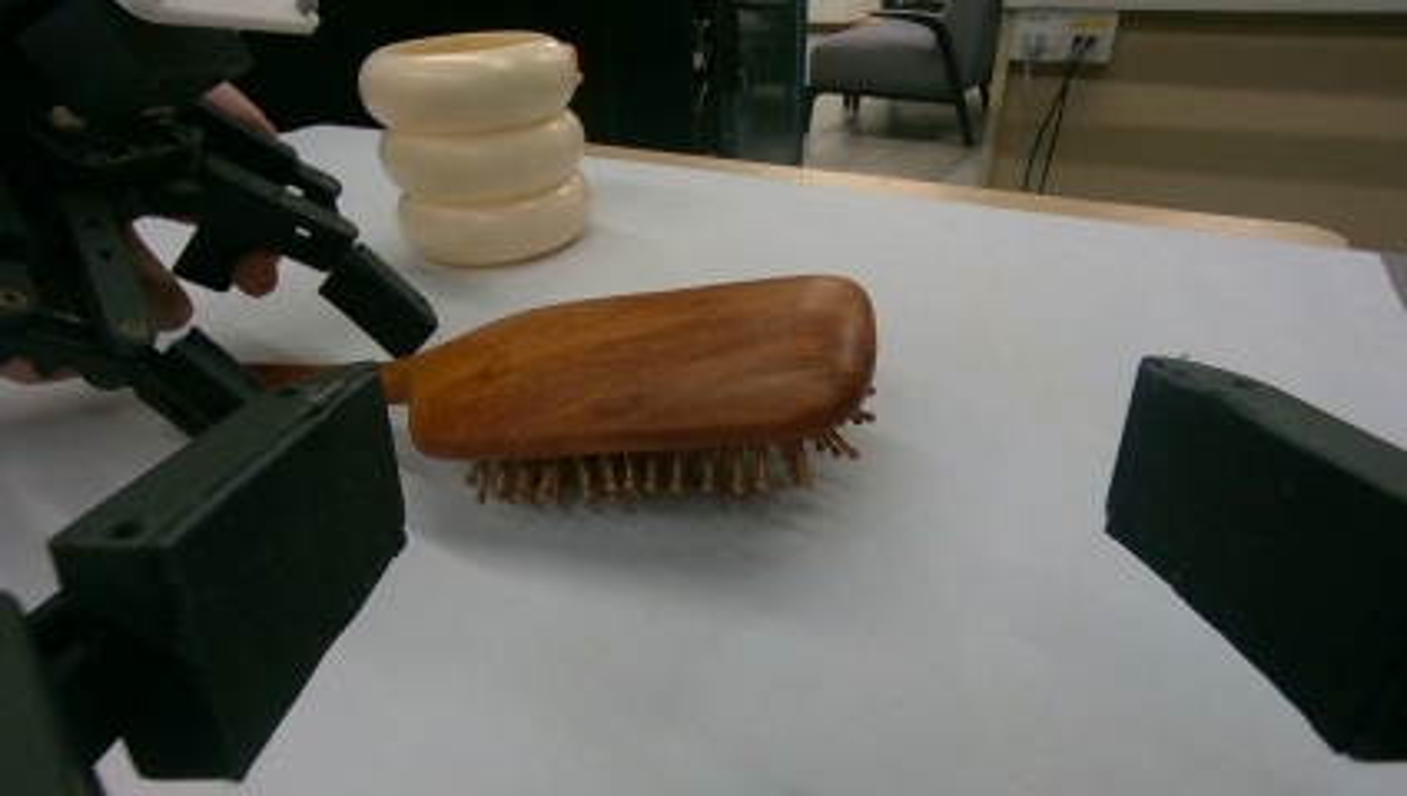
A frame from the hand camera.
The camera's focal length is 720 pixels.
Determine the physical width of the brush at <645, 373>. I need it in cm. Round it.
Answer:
~6 cm
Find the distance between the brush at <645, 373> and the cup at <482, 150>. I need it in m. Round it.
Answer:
~0.21 m
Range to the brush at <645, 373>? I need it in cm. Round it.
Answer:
~18 cm
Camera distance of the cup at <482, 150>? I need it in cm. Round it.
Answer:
~33 cm
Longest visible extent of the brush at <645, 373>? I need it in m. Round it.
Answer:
~0.12 m
